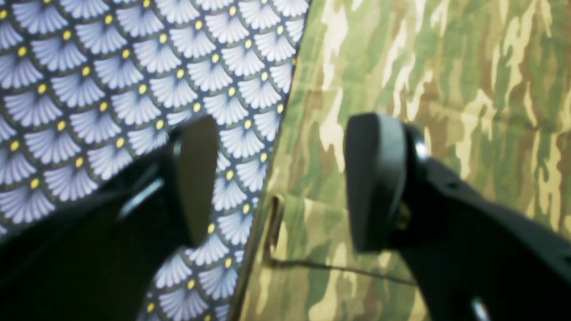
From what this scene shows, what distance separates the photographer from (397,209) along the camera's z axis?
3.41 inches

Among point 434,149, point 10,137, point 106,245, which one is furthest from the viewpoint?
point 434,149

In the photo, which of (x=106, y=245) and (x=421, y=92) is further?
(x=421, y=92)

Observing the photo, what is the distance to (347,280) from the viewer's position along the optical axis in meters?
0.25

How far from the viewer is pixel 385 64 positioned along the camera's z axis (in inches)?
10.56

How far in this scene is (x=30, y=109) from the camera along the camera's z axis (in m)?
0.21

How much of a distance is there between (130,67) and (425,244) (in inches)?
8.65

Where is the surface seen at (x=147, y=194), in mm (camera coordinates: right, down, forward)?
(-34, 8, 78)

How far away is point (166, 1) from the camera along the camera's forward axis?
0.23m

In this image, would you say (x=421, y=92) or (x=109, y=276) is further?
(x=421, y=92)

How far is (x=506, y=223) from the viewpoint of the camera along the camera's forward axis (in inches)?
2.48

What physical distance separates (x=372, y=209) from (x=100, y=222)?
6.6cm

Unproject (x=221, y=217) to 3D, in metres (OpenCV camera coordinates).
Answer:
(-0.046, 0.041, 0.233)

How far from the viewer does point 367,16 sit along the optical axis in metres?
0.27

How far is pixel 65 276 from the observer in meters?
0.06

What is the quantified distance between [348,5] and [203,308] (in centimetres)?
26.0

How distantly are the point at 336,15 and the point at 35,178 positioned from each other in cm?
24.7

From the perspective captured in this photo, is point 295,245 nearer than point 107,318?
No

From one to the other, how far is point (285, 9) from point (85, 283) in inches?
9.59

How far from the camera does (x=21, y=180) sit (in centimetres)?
20.5

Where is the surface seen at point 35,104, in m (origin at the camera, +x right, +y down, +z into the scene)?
(-0.164, -0.037, 0.210)

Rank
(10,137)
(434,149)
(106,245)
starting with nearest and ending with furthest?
(106,245), (10,137), (434,149)

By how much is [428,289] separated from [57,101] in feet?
0.79
